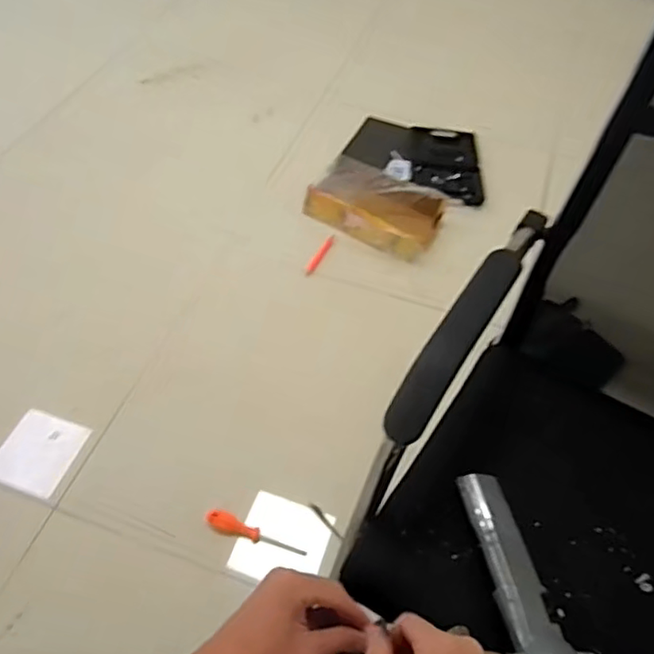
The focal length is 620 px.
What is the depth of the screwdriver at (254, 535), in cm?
117.7
